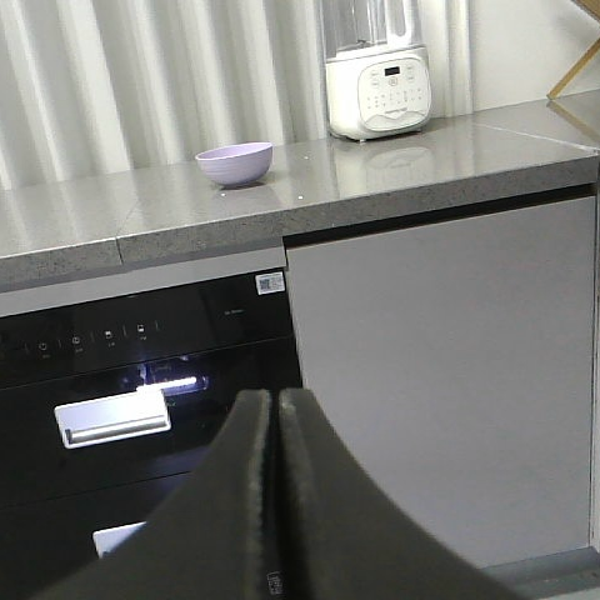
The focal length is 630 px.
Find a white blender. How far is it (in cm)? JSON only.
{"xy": [378, 63], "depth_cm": 123.6}
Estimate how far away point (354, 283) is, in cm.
92.8
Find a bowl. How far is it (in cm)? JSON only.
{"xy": [241, 163], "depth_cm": 102.0}
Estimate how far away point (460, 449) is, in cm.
105.3
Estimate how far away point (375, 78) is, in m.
1.241
